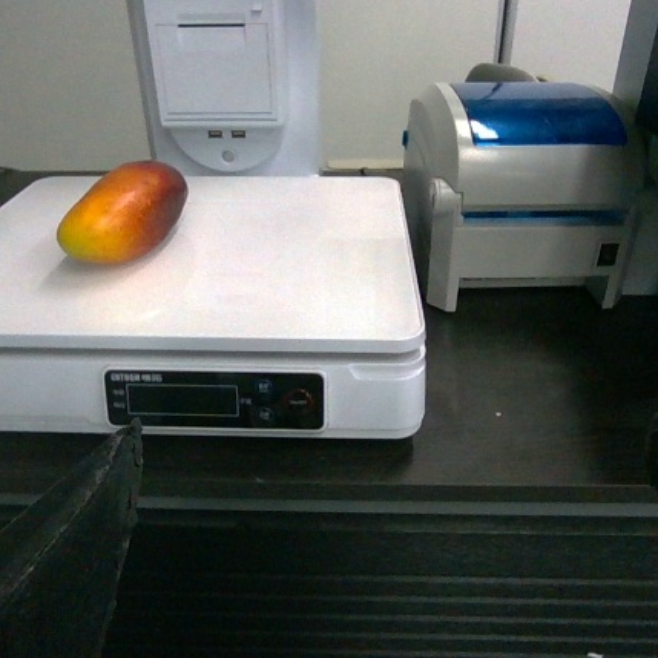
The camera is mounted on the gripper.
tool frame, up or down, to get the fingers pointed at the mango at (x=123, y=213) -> down
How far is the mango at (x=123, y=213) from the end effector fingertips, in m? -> 0.357
